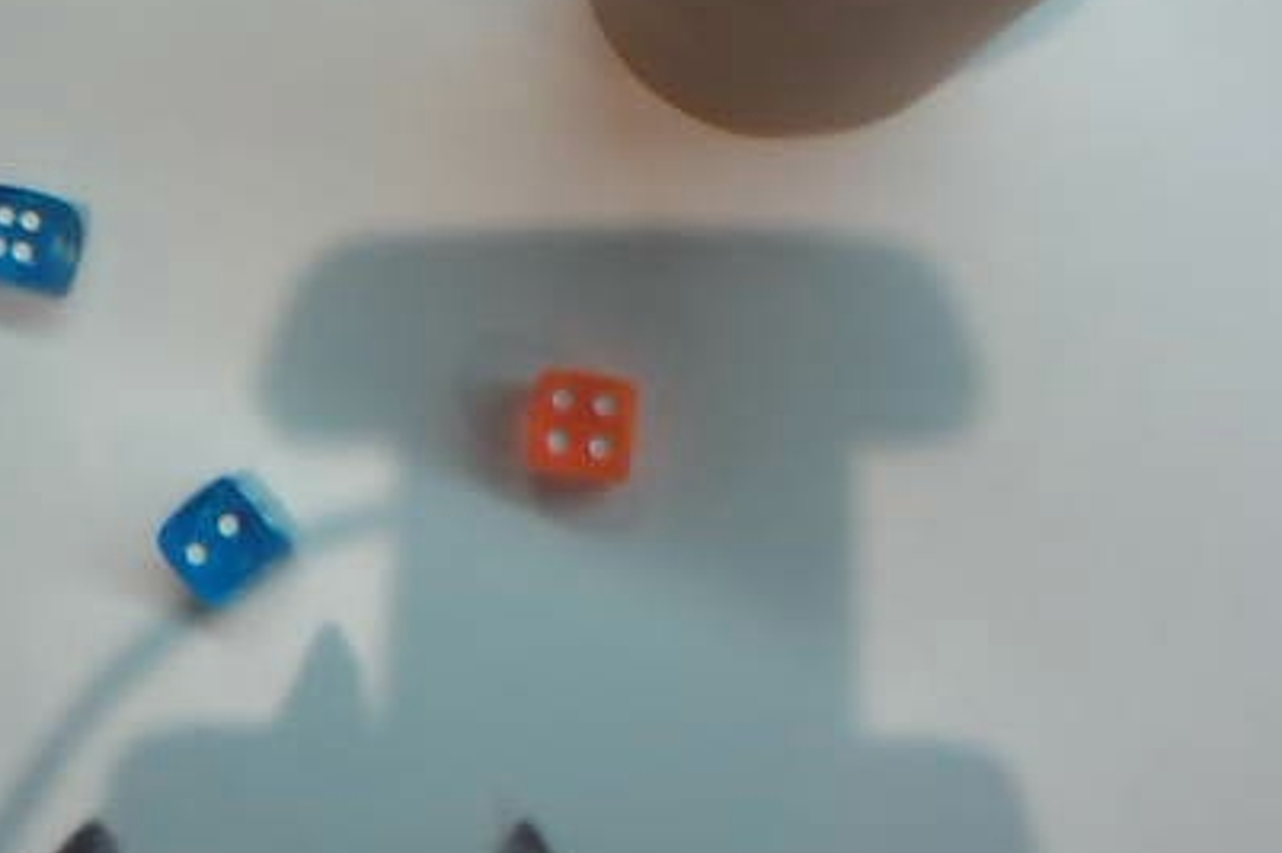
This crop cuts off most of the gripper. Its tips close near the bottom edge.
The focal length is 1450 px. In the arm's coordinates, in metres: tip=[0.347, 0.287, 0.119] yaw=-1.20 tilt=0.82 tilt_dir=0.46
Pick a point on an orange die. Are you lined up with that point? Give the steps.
Orange die: pixel (577, 413)
Spot straight below the gripper: (439, 753)
Error right in the picture ≈ 0.016 m
Error up in the picture ≈ 0.038 m
Picture right, in the arm's axes = (cos(yaw), sin(yaw)) = (cos(-1.20), sin(-1.20)) = (0.362, -0.932)
Picture up, in the arm's axes = (-sin(yaw), cos(yaw)) = (0.932, 0.362)
Move = error right × picture right + error up × picture up = 0.016 × (0.362, -0.932) + 0.038 × (0.932, 0.362) = (0.041, -0.001) m
Goal = tip + move = (0.347, 0.287) + (0.041, -0.001) = (0.388, 0.286) m
Distance to move = √(0.041² + (-0.001)²) = 0.041 m
Lined up (within 0.02 m)? 0.041 ≥ 0.02, so no
